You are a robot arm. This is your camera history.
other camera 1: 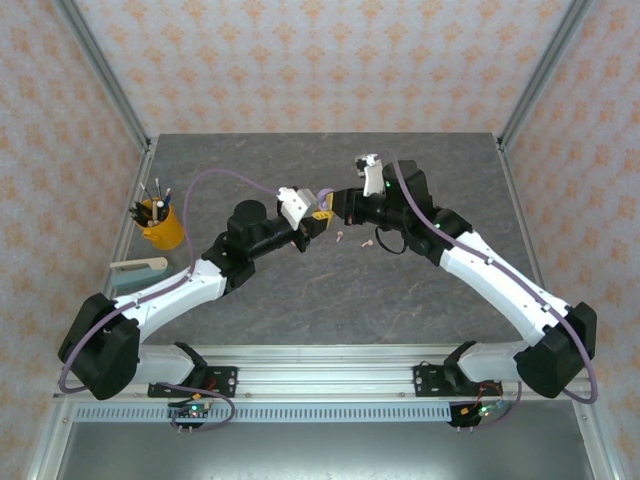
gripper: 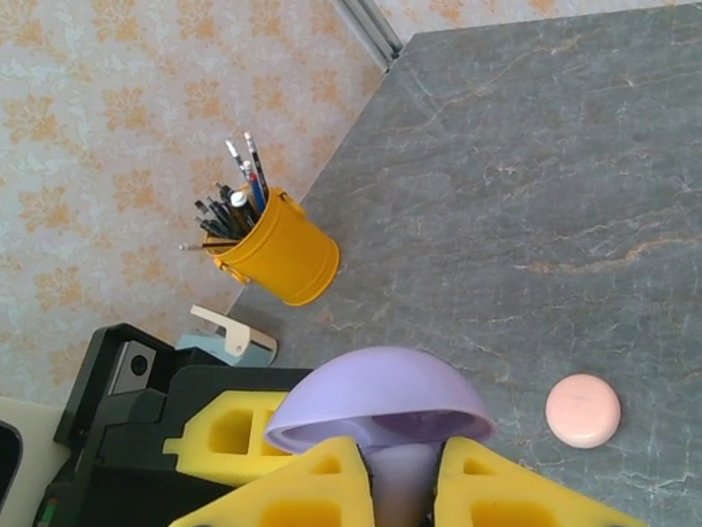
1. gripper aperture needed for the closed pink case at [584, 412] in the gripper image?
0.048 m.
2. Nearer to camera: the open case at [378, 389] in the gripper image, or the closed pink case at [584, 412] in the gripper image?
The open case.
